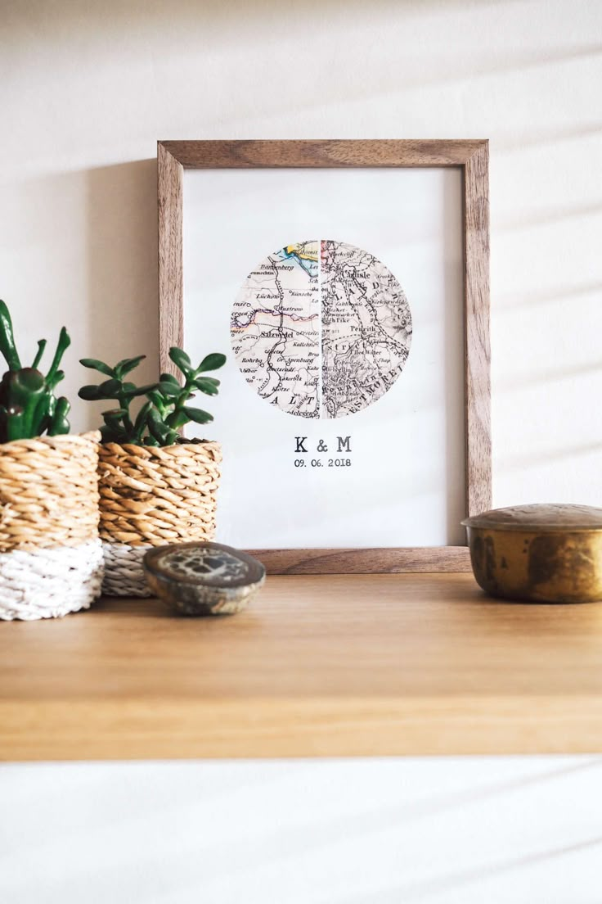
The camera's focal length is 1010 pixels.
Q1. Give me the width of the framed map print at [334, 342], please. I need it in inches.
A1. 9.6 in

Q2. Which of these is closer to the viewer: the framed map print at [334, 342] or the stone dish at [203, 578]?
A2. the stone dish

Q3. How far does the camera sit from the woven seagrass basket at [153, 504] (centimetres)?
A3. 64.9 cm

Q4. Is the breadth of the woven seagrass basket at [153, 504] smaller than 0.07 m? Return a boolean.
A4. false

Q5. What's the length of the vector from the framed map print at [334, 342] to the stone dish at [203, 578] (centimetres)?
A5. 22.7 cm

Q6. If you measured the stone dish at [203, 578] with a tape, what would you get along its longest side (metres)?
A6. 0.071 m

